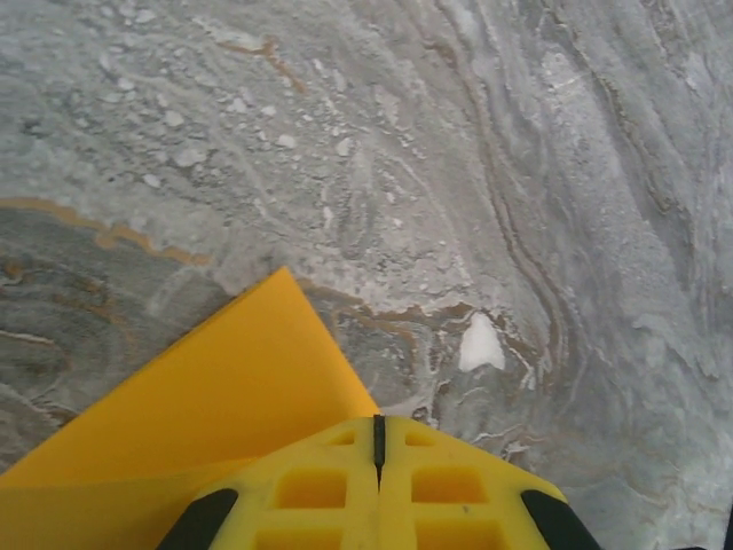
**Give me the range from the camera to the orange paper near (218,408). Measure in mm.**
Approximately 84 mm.

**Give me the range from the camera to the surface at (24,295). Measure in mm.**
Approximately 71 mm.

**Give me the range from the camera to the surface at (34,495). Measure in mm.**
Approximately 67 mm.

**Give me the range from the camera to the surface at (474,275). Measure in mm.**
Approximately 139 mm.

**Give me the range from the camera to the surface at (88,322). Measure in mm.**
Approximately 76 mm.

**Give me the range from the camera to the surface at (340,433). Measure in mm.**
Approximately 82 mm.

